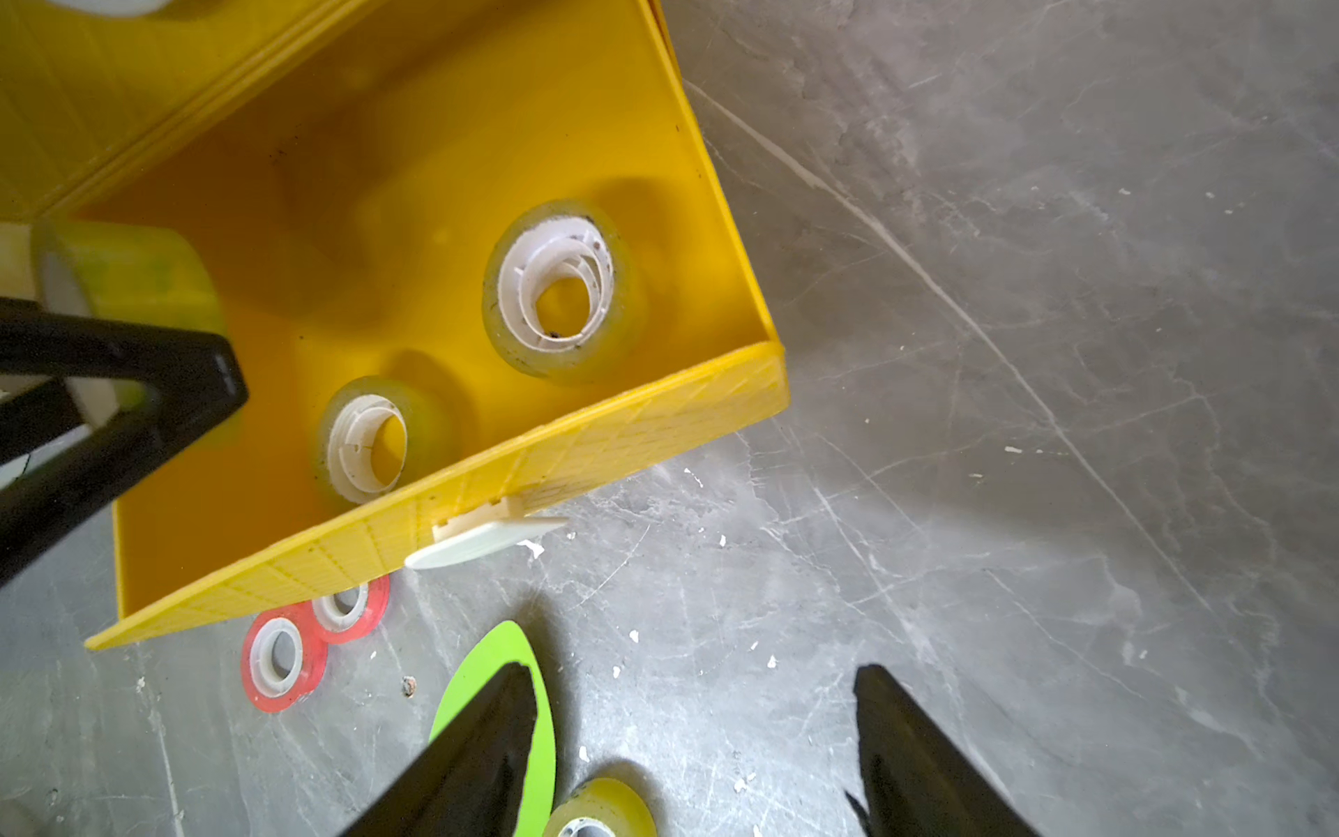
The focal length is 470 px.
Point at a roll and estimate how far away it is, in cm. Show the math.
Position in the image: (560, 242)
Edges: (486, 330), (632, 263)
Size in pixels = sqrt((632 - 486)**2 + (330 - 263)**2) = 161 px
Actual size ~ 5.0 cm
Distance from the camera = focal length * actual size / size in pixels = 470 * 5.0 / 161 = 14.6 cm
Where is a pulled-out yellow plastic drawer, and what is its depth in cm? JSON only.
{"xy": [346, 193], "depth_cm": 19.9}
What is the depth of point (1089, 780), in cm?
17.3
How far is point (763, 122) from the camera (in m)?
0.247
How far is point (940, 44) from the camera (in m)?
0.230
